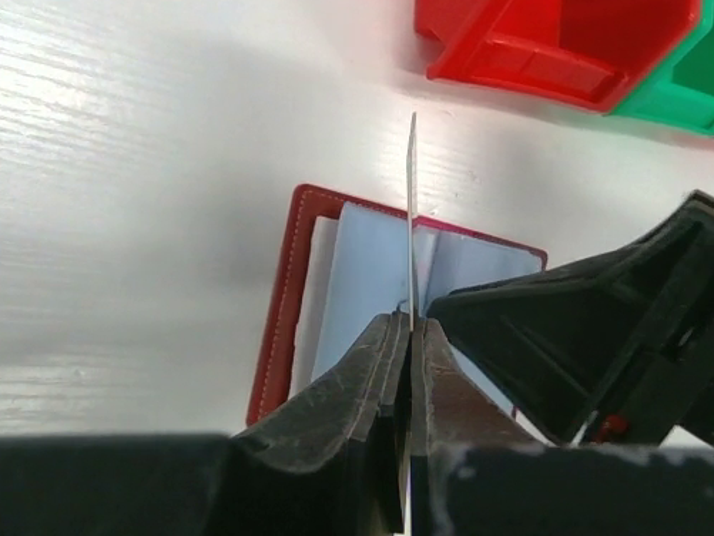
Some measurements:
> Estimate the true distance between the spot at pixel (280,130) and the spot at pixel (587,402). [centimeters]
15.7
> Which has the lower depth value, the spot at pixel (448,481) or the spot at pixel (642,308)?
spot at pixel (448,481)
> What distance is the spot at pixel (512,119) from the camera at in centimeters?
31.9
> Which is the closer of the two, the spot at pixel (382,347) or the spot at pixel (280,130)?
spot at pixel (382,347)
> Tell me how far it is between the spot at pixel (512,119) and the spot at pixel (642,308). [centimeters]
14.8
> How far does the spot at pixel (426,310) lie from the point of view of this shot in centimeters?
29.1
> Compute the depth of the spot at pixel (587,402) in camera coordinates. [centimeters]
21.5
